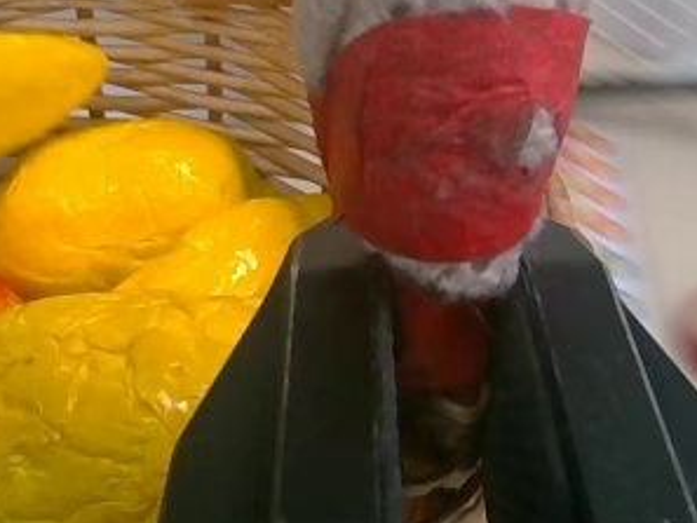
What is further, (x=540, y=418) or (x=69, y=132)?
(x=69, y=132)

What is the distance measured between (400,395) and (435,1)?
33mm

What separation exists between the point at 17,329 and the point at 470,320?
0.117 meters

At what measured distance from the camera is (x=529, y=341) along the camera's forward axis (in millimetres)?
69

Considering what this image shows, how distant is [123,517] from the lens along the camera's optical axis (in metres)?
0.154

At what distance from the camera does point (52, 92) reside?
0.211m

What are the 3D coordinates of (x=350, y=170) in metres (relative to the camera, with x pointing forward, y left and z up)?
(0.069, 0.000, 0.007)

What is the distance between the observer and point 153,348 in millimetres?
159

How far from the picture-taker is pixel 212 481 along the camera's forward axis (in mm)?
64

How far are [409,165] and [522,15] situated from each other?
1.3 centimetres

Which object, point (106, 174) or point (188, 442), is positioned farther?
point (106, 174)

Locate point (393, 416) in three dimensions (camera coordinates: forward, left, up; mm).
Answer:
(65, -3, -10)

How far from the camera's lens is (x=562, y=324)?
69mm

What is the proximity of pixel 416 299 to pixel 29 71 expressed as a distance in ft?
0.524

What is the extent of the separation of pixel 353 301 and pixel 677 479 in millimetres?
25

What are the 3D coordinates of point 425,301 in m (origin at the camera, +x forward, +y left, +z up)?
(0.072, -0.006, -0.003)

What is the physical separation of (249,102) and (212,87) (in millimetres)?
11

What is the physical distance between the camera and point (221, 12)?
24.8 centimetres

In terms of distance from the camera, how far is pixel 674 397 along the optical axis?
67mm

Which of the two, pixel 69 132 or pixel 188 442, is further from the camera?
pixel 69 132

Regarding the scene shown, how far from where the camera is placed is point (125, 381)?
0.511 ft
